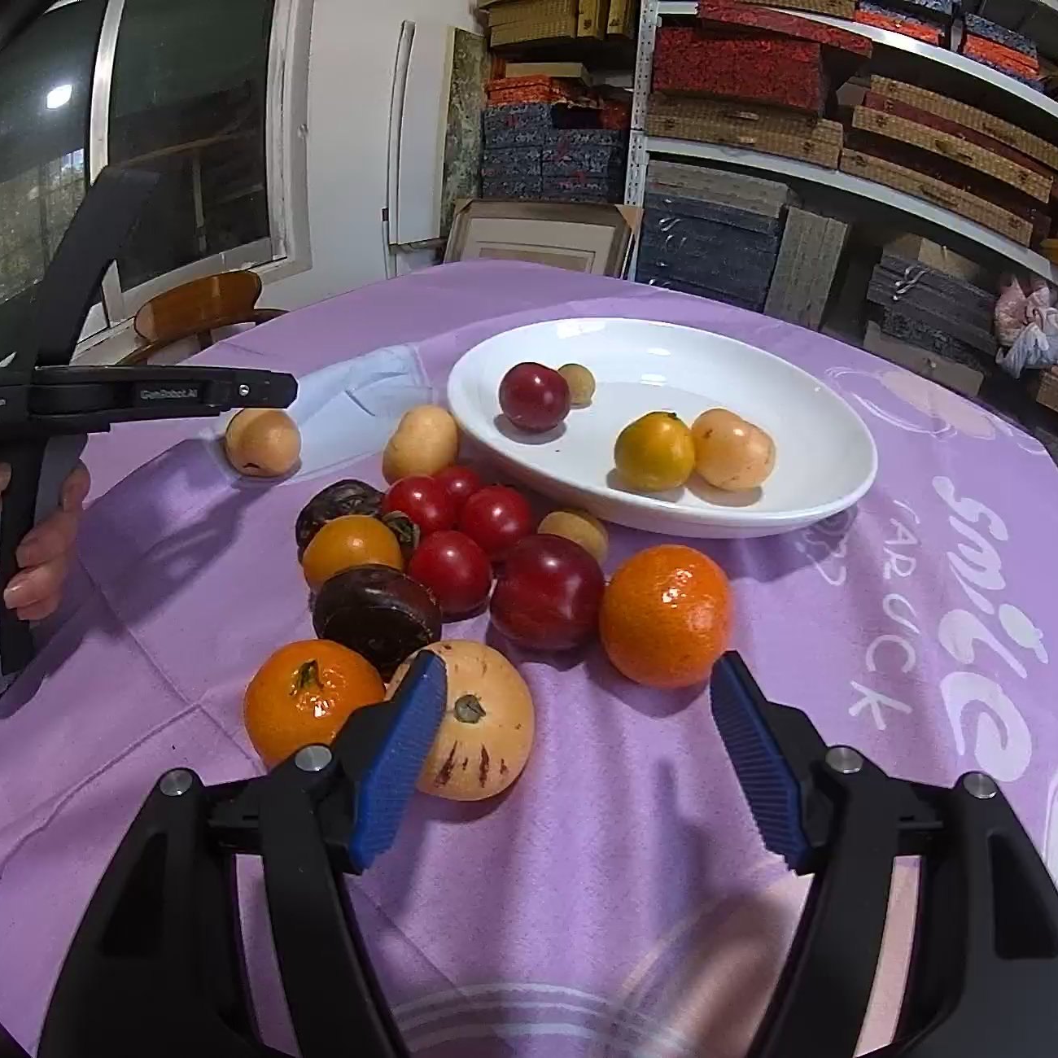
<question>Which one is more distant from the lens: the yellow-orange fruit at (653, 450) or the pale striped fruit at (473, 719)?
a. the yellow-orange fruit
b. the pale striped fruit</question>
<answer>a. the yellow-orange fruit</answer>
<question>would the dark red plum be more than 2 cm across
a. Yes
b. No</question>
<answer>a. Yes</answer>
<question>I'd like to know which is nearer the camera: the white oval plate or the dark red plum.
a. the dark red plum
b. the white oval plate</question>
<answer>a. the dark red plum</answer>
